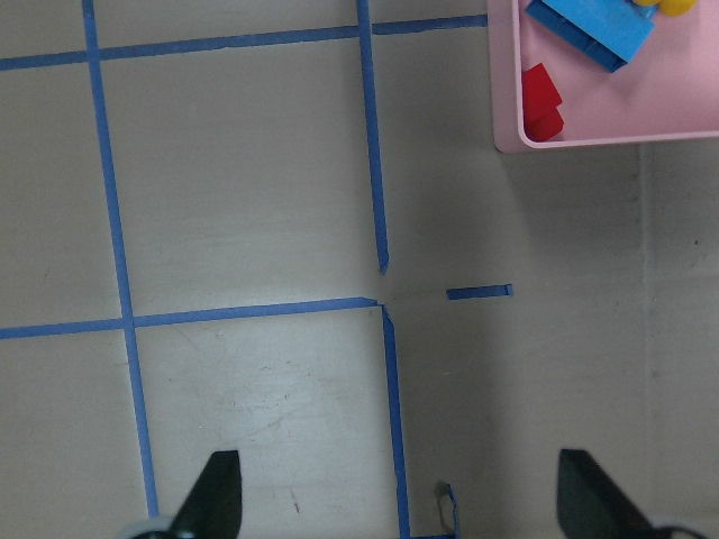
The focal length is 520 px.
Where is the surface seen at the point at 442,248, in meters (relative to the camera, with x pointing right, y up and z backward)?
(0.073, 0.021, -0.475)

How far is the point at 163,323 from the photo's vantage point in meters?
0.482

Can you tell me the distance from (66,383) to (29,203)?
0.169 m

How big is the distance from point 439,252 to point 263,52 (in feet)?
0.775

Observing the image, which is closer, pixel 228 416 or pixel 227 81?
pixel 227 81

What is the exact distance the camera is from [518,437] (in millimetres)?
493

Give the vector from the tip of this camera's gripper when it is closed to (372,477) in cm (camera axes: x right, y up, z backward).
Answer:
(-0.3, -13.9, -33.7)

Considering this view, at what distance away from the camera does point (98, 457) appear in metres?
0.495

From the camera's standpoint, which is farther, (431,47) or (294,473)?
(294,473)

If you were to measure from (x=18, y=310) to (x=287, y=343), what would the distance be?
0.821ft

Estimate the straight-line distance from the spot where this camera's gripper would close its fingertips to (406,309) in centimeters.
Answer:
32.2

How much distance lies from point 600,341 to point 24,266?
0.536 meters

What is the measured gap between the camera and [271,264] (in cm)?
47.7

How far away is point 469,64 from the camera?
1.503 feet

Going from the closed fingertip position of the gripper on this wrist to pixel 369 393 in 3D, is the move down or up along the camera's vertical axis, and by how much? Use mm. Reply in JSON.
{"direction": "down", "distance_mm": 57}

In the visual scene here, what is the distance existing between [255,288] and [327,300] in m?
0.067

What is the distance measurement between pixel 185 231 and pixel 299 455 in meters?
0.235

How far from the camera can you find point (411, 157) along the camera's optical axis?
1.531 ft

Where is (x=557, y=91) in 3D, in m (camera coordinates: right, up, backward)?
(0.172, 0.159, -0.459)

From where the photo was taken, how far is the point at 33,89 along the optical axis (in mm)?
461

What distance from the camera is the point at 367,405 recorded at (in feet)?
1.608

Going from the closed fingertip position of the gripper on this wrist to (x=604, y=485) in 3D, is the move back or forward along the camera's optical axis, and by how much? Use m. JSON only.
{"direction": "back", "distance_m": 0.037}

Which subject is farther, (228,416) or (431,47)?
(228,416)

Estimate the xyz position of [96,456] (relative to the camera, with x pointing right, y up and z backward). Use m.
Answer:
(-0.253, -0.176, -0.495)

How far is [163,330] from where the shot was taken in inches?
19.02
